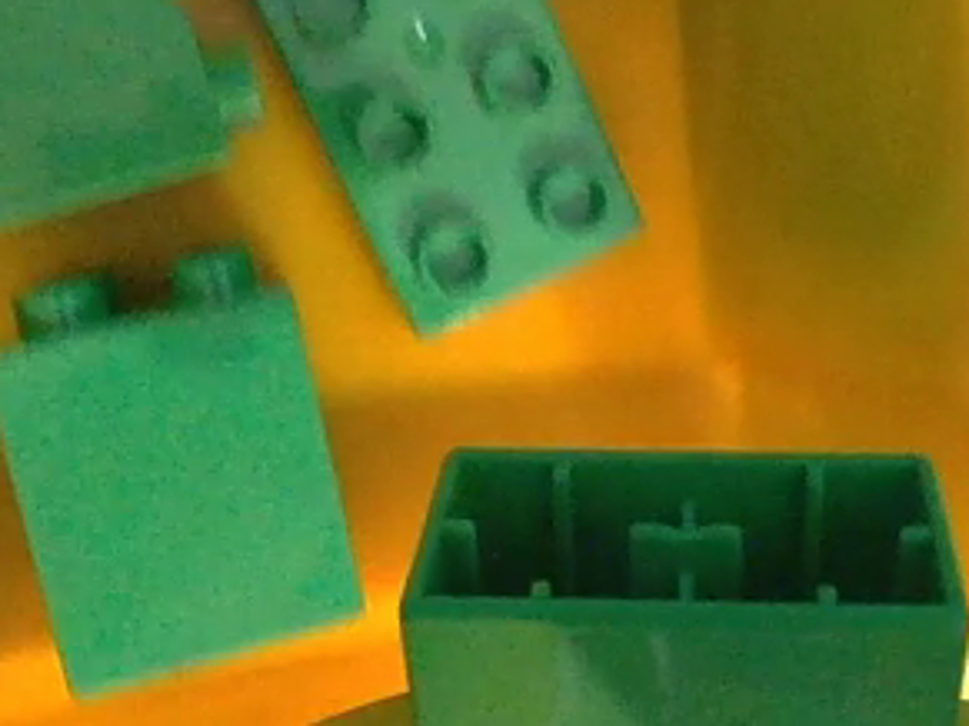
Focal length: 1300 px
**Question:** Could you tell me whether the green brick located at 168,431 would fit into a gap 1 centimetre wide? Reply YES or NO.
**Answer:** NO.

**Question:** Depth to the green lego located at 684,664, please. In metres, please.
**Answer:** 0.073 metres.

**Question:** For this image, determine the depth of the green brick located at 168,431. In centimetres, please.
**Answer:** 13.6 centimetres.

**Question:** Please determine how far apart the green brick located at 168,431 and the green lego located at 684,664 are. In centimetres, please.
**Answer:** 8.2 centimetres.

